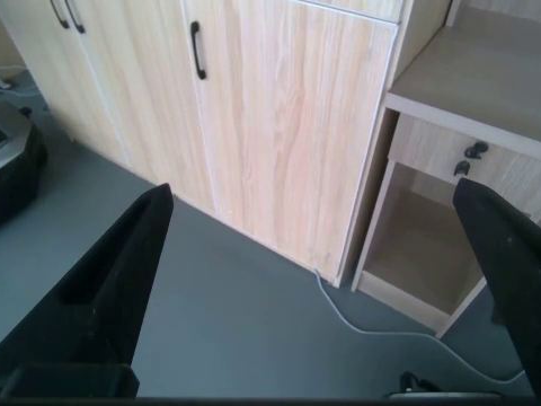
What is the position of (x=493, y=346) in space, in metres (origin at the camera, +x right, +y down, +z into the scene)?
(0.617, 0.399, 1.004)

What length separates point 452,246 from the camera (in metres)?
1.08

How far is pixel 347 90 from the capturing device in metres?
0.66

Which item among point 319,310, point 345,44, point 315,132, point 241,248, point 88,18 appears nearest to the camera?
point 345,44

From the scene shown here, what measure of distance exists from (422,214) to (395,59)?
668 mm

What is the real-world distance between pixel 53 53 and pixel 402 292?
1.23 meters

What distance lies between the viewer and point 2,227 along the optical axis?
4.125 feet

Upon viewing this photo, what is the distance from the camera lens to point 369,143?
27.92 inches

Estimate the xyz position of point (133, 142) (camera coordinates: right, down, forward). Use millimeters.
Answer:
(-439, -192, 1192)

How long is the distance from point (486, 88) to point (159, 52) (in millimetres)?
685

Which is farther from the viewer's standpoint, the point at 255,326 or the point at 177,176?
the point at 177,176

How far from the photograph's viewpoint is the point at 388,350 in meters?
1.00

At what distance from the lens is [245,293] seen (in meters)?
1.11

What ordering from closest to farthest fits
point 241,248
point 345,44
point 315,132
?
point 345,44 < point 315,132 < point 241,248

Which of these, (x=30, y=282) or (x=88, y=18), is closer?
(x=88, y=18)

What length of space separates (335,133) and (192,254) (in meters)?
0.68

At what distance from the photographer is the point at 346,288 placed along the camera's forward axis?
1122 millimetres

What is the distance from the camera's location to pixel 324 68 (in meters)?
0.66

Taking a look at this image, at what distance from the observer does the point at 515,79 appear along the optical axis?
0.66 m

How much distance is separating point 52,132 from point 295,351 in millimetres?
1320

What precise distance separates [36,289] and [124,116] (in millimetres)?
581

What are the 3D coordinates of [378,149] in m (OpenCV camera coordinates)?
(0.213, -0.105, 0.733)

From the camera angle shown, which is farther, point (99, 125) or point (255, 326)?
point (99, 125)
